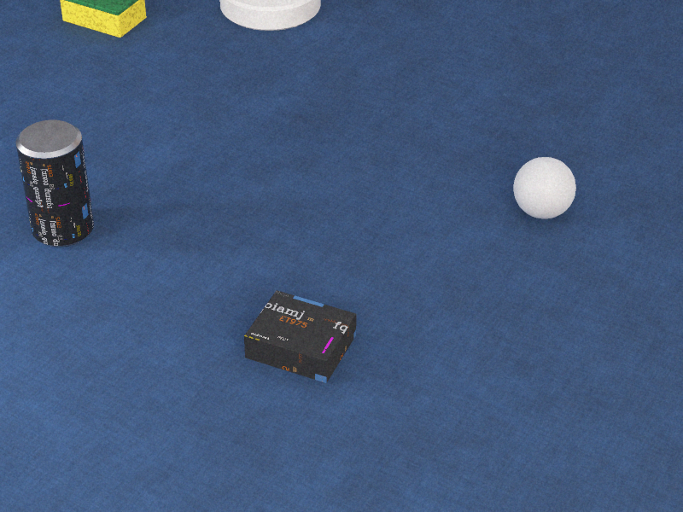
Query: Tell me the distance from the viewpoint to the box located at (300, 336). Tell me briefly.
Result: About 1.27 m from the camera.
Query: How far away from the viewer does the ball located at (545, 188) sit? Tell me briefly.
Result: About 1.42 m from the camera.
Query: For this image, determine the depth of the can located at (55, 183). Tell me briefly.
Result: 1.36 m from the camera.
